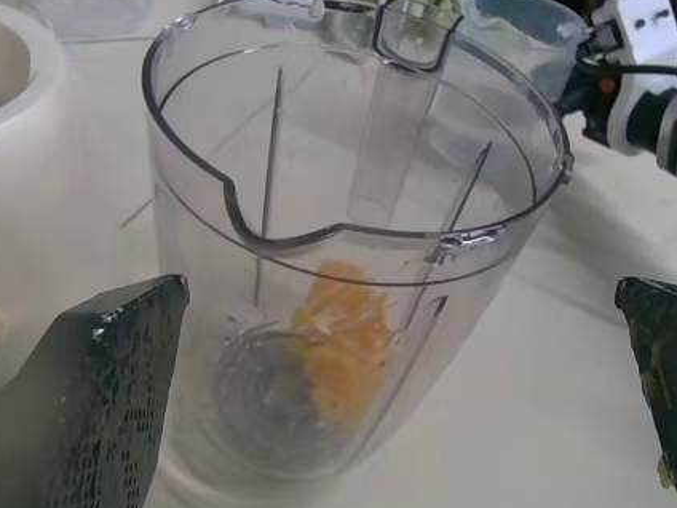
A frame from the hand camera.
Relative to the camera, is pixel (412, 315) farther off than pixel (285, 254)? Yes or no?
Yes.
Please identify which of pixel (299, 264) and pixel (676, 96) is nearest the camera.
Pixel (299, 264).
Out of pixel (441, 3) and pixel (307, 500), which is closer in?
Pixel (307, 500).
